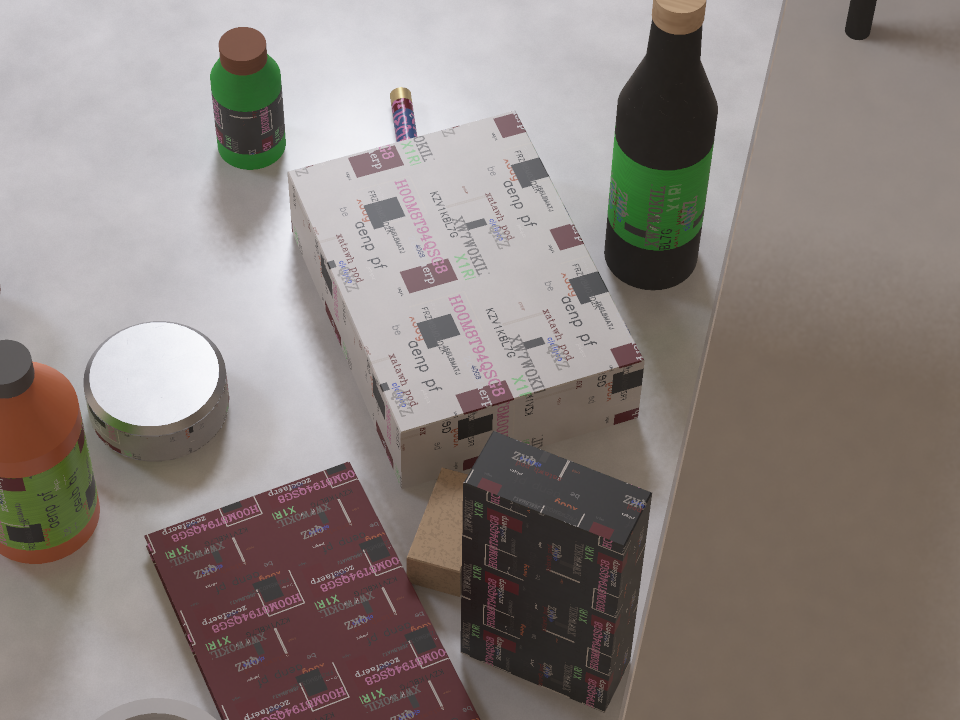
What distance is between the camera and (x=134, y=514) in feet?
4.586

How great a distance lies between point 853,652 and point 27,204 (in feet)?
3.119

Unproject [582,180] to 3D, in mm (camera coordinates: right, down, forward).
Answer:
(67, -118, 1557)

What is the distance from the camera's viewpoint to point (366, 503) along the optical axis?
1390 millimetres

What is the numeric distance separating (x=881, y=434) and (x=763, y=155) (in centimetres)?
36.8

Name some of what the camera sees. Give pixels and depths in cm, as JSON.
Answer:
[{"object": "box", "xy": [463, 296], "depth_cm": 142.3}]

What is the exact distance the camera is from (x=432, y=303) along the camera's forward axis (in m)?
1.419

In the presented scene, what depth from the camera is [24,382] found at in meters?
1.276

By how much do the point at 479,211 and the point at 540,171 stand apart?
0.050m

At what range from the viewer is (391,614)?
4.416ft

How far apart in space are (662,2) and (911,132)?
1.247 metres

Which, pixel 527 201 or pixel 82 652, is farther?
pixel 527 201

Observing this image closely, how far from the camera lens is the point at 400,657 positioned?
1329 millimetres

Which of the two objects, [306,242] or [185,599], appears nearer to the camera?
[185,599]

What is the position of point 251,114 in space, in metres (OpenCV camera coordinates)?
(-0.146, -0.157, 1.516)

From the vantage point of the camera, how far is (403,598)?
1.352 meters

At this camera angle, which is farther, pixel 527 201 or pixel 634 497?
pixel 527 201

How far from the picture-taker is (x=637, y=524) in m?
1.197
